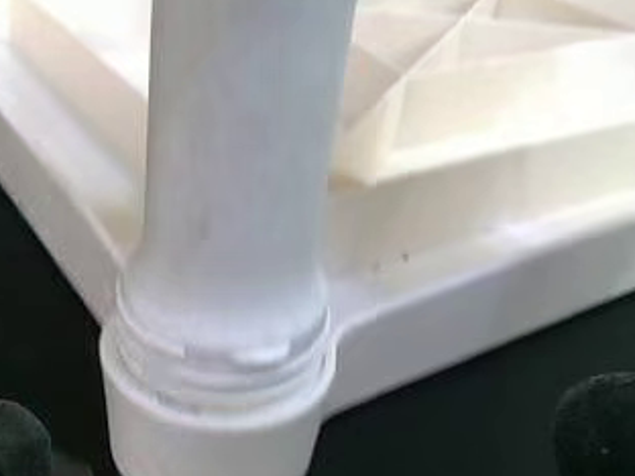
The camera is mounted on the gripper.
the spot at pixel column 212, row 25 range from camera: 13 cm
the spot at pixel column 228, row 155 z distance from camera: 14 cm
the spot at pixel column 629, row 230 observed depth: 26 cm
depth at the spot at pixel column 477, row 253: 23 cm
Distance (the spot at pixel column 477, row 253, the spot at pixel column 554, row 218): 4 cm
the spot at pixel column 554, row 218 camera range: 26 cm
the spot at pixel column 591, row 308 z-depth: 28 cm
